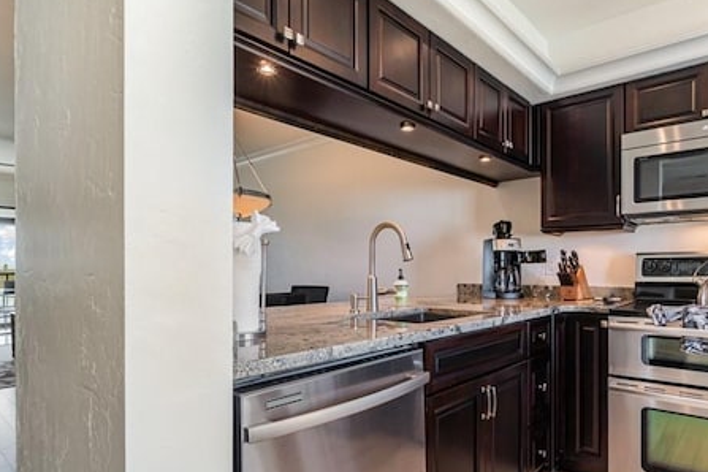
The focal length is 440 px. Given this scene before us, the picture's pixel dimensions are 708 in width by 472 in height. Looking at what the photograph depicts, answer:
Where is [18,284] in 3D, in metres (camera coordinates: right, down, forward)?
(-0.86, 0.13, 1.21)

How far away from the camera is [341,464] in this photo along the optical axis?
3.58ft

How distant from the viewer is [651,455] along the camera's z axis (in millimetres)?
1963

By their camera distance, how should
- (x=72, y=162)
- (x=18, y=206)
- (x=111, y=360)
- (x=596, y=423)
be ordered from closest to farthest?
(x=111, y=360) → (x=72, y=162) → (x=18, y=206) → (x=596, y=423)

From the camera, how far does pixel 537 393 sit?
2115mm

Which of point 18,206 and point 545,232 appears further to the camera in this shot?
point 545,232

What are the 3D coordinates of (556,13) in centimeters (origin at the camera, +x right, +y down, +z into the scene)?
(113, -122, 247)

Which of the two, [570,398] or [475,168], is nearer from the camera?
[570,398]

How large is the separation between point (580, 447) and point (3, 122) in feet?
17.8

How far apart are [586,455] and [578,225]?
131 cm

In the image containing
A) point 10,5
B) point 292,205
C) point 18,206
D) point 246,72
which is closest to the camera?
point 18,206

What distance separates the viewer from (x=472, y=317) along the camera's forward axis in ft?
5.67

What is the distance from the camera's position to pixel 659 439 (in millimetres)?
1949

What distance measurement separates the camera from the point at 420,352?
1.37 metres

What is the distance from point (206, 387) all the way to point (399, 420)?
64cm

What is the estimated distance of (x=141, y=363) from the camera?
2.45ft

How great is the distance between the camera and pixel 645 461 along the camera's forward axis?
6.47 ft

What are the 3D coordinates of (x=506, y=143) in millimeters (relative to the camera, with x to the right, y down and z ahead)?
(876, -522, 2519)

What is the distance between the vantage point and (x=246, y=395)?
924mm

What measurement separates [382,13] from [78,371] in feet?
5.16

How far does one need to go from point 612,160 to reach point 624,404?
4.47ft

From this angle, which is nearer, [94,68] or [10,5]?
[94,68]

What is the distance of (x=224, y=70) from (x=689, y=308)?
216 centimetres
